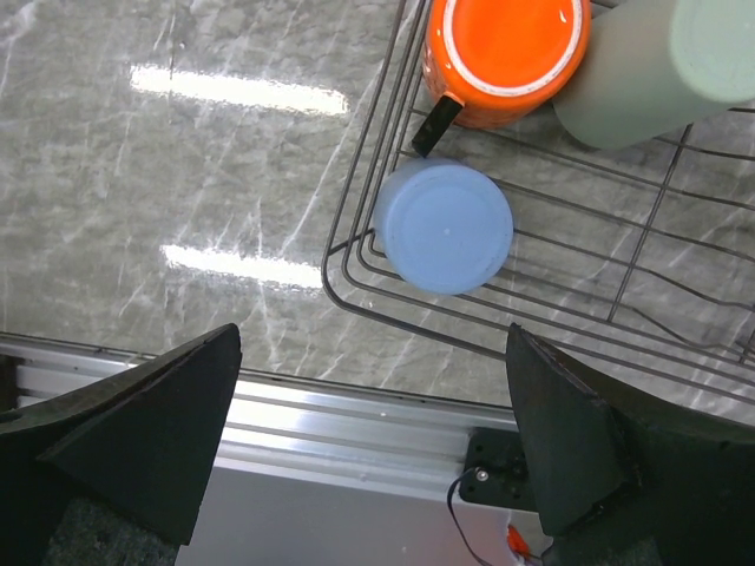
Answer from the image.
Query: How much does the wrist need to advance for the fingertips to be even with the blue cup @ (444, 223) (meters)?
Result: Roughly 0.076m.
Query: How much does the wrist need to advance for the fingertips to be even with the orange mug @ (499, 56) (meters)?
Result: Roughly 0.161m.
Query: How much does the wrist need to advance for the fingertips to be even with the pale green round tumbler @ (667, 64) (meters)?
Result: Roughly 0.119m.
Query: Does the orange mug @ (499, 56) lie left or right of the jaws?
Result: Right, I think.
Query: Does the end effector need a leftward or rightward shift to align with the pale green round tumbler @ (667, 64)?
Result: Right for the pale green round tumbler @ (667, 64).
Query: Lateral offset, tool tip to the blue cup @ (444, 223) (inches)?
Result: Looks like 1.2in to the right.
